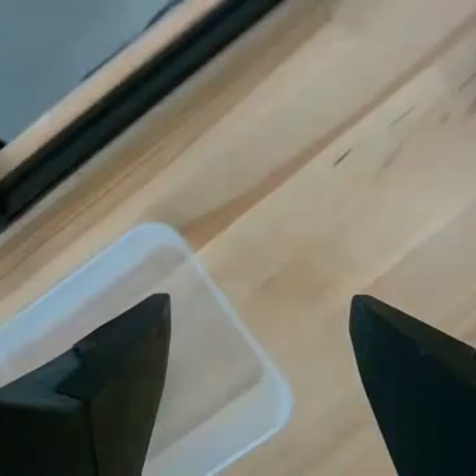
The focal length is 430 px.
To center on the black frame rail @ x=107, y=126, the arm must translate left.
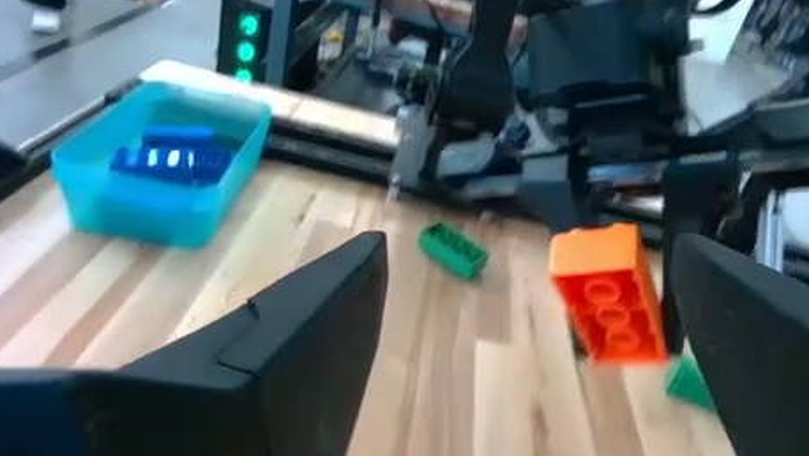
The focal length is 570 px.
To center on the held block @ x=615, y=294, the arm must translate right.
